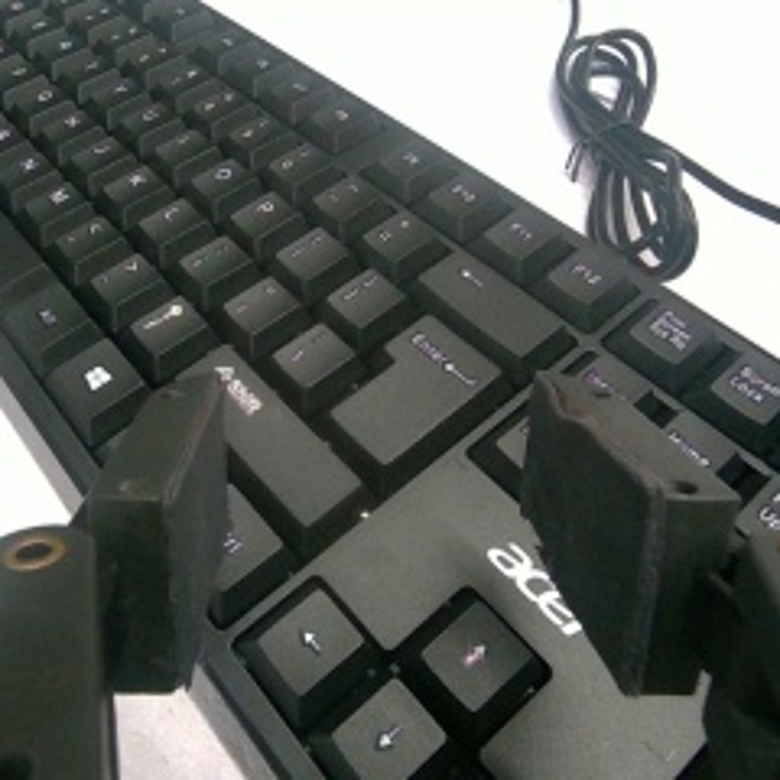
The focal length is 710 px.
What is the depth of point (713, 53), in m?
0.254
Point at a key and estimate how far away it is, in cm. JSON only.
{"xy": [433, 398], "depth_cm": 14.2}
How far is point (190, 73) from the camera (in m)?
0.218
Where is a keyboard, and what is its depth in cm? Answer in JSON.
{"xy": [170, 216], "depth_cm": 17.9}
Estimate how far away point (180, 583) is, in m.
0.075
